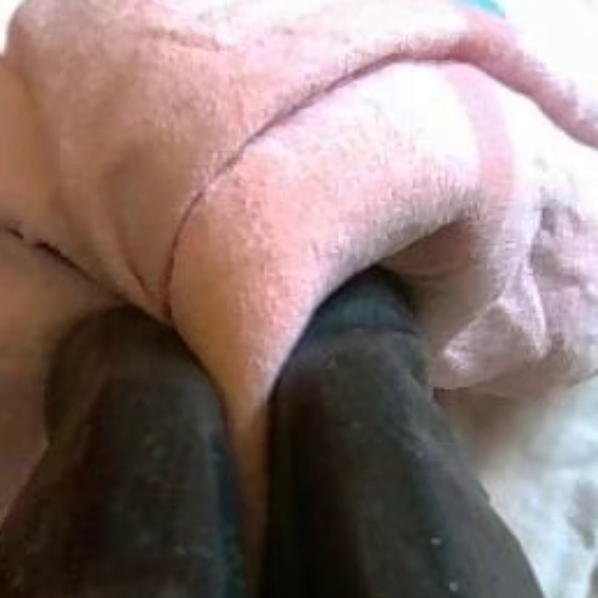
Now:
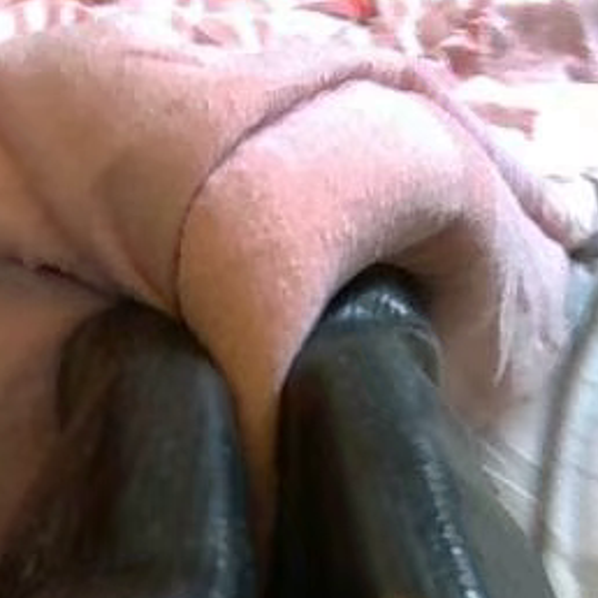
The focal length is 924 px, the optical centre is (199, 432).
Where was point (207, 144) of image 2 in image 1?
moved
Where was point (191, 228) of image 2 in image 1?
moved
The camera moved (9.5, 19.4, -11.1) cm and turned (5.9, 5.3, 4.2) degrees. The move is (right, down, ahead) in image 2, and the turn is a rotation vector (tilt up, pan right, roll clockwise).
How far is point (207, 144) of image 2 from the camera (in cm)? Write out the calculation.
Match in image 1: it moved, so can't triangulate
Depth: about 7.5 cm
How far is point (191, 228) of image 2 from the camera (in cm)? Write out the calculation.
Match in image 1: it moved, so can't triangulate
Depth: about 7.2 cm
